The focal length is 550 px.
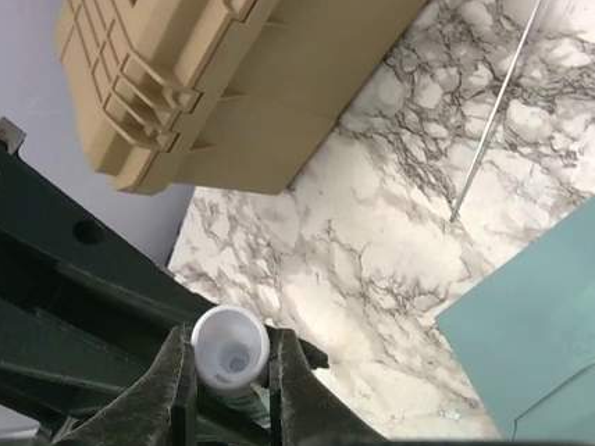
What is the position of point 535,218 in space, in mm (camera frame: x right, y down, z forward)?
(165, -2, 388)

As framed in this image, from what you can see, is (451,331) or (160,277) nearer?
(160,277)

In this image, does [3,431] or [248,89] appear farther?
[3,431]

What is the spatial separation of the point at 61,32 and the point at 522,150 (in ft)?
1.407

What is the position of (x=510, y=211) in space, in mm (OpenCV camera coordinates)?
(153, -7, 402)

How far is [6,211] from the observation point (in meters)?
0.153

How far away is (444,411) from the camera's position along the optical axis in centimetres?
41.7

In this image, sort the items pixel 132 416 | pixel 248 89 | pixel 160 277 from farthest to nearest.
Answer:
pixel 248 89 → pixel 160 277 → pixel 132 416

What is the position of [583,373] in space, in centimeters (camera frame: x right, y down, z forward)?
(18.2, 9.6, 34.9)

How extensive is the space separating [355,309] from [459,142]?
0.557 ft

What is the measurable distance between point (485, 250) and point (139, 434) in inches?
14.75

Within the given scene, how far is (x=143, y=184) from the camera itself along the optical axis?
451 millimetres

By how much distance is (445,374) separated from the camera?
422 mm

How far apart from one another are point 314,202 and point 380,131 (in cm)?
9.8

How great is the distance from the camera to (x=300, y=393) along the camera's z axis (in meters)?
0.094

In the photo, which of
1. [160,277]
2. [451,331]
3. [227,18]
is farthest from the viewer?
[451,331]

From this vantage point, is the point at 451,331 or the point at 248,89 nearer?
the point at 451,331

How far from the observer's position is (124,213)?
0.749m

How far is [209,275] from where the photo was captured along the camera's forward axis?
68.2 cm

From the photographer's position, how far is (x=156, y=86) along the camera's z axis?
40.8cm

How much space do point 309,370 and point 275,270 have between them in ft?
1.576

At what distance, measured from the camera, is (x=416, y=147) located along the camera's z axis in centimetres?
47.2

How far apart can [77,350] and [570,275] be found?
1.063ft
